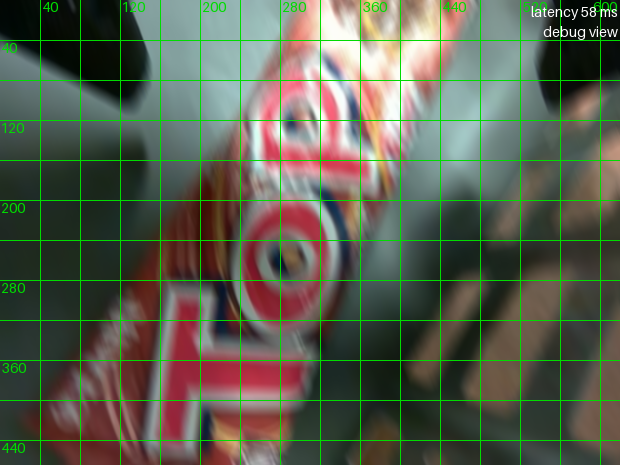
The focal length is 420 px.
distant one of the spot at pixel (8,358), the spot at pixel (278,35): the spot at pixel (278,35)
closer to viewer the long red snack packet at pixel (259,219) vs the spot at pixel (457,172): the long red snack packet at pixel (259,219)
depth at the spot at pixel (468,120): 12.6 centimeters
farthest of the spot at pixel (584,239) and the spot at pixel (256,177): the spot at pixel (256,177)
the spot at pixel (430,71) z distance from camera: 11.3 centimeters
